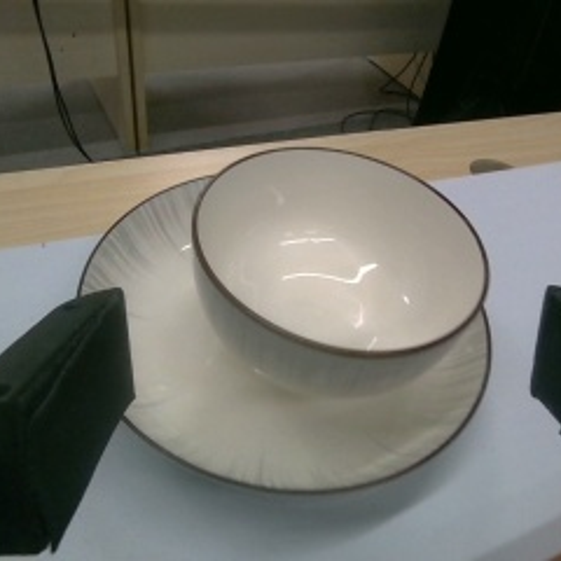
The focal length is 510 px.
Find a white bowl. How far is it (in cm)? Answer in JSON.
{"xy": [337, 260], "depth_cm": 23.9}
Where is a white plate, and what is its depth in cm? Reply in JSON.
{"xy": [255, 431], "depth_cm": 20.6}
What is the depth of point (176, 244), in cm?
26.1
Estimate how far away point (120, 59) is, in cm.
126.0
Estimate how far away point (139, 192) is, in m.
0.344
